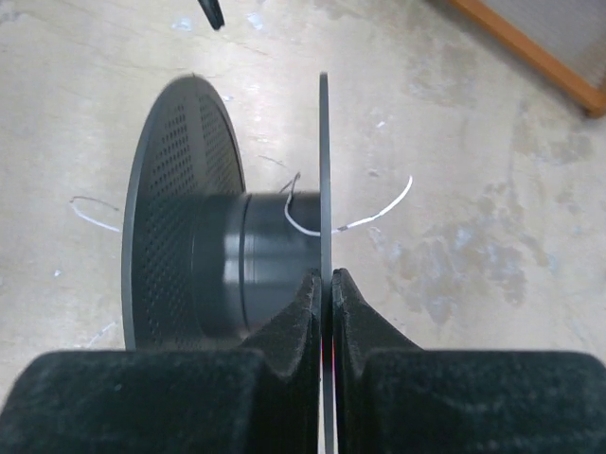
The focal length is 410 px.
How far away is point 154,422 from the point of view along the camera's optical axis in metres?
0.032

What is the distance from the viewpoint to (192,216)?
187 mm

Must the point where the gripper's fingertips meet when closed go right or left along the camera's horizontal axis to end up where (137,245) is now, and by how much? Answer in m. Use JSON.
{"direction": "left", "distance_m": 0.064}

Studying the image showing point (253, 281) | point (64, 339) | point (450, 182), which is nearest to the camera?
point (253, 281)

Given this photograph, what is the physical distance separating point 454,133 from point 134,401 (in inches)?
17.16

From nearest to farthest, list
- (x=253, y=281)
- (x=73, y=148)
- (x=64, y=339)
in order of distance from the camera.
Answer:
(x=253, y=281), (x=64, y=339), (x=73, y=148)

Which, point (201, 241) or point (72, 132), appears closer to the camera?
point (201, 241)

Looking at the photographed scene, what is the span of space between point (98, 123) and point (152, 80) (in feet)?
0.203

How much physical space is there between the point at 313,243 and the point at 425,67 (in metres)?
0.323

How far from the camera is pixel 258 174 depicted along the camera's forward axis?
38.6 centimetres

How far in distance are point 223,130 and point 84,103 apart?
214mm

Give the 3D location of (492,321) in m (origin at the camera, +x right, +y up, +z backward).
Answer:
(0.186, -0.092, -0.388)

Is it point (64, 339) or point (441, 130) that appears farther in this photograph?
point (441, 130)

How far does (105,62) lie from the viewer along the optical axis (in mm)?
388

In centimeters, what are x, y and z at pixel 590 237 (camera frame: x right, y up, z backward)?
(30.8, -1.1, -41.7)

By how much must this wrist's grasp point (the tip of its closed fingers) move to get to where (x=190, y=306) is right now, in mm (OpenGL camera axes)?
(-58, -17, -34)

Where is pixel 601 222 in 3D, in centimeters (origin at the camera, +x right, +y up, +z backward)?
(32.5, 0.5, -42.2)

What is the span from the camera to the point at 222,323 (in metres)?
0.194

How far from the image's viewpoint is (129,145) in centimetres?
37.7

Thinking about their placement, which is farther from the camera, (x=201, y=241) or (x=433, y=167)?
(x=433, y=167)

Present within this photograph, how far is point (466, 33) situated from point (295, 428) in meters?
0.488

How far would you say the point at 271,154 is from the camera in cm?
39.1

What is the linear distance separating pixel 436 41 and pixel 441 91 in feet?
0.191

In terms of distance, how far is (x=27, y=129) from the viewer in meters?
0.370

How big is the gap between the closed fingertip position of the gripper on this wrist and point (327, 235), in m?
0.021

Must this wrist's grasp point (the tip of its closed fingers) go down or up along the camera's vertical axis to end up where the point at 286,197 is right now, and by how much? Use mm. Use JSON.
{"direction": "up", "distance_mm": 32}

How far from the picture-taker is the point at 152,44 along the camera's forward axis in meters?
0.397
